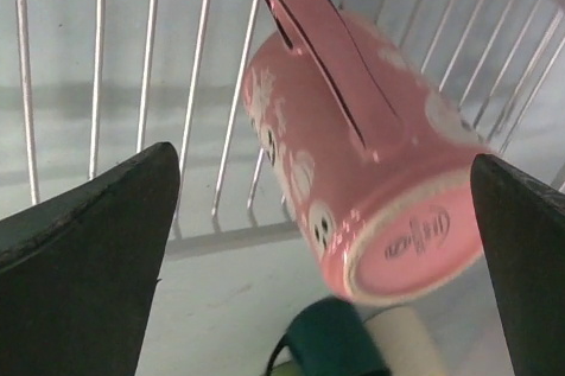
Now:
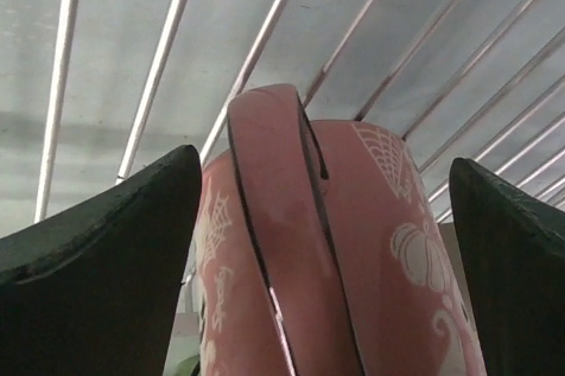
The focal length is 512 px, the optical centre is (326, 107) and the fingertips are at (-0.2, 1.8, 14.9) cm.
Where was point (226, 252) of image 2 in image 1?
[280, 85]
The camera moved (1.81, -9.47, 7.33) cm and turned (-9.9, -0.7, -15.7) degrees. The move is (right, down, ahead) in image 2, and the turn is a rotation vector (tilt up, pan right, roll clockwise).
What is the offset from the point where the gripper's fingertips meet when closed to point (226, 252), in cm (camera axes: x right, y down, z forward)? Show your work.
Match in image 1: (280, 85)
Lens distortion: small
Without the rotation = (280, 85) rotated by (9.9, 0.7, 15.7) degrees = (305, -15)
Disparity in y = -15 - 252 = -267 px
Pixels from centre = -15 - 107 = -122 px
Depth = (focal length · move down - pixels from centre · move ahead) / disparity = (512 · (-9.47) - (-122) · 7.33) / (-267) = (-4848.64 - (-894.26)) / (-267) = -3954.38 / (-267) = 14.8 cm
Right of the camera = (x - centre x) · depth / focal length = (226 - 326) · 14.8 / 512 = -2.9 cm
Down from the camera = (y - centre y) · depth / focal length = (252 - 107) · 14.8 / 512 = 4.2 cm
From the fingertips = (right, down, depth) - fingertips = (-2.9, 4.2, 14.8) - (-0.2, 1.8, 14.9) = (-2.7, 2.4, -0.1) cm
Between the fingers? maybe
